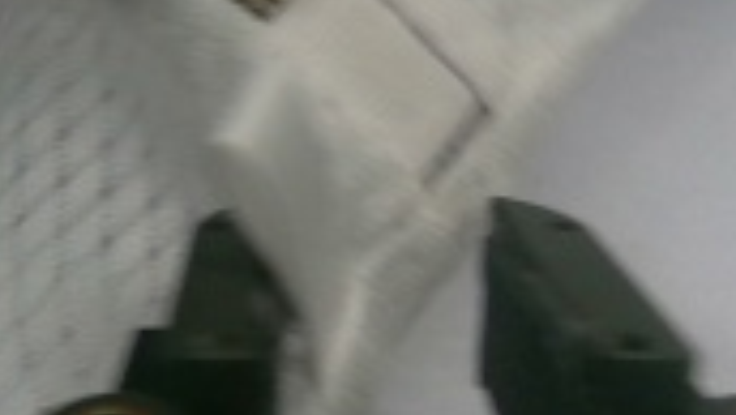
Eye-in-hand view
Determine whether pixel (614, 53) is located at a distance greater than 3 inches from the camera. (Y/N)

Y

What's the z-distance of pixel (400, 395) from the camera (inches)?

5.8

Pixel (442, 310) is how far from the camera (inches)?

6.1

Verify: pixel (596, 87) has smaller depth from the camera than pixel (404, 216). (Y/N)

N

Estimate, in the real 3D scene, the distance from pixel (515, 331) to pixel (79, 130). I need it in inches.

2.8

Report the depth value at pixel (79, 130). I need it in inches.

5.0

